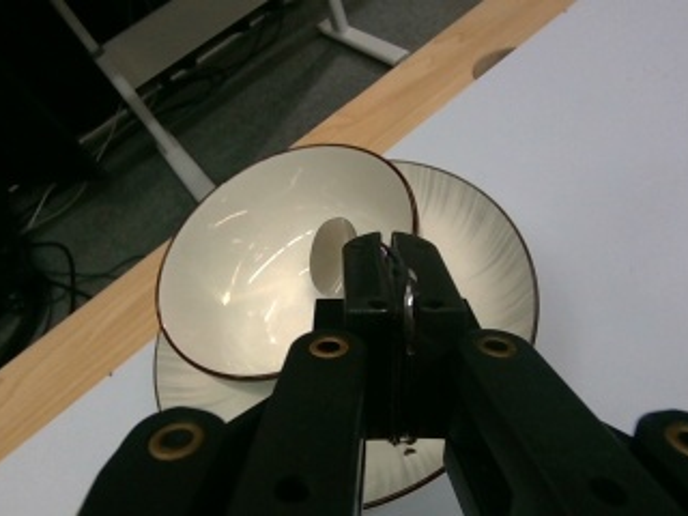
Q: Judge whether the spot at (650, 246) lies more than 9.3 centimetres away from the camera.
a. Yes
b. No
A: a
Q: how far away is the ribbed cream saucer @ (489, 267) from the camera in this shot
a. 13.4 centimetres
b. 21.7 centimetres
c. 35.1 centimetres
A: b
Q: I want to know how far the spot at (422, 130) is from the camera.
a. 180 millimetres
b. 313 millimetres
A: b
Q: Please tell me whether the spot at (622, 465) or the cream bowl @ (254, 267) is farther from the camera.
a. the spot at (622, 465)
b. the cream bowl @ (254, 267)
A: b
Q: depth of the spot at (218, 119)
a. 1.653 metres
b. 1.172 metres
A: a
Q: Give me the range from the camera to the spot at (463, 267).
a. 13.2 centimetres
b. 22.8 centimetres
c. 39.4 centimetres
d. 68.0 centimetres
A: b
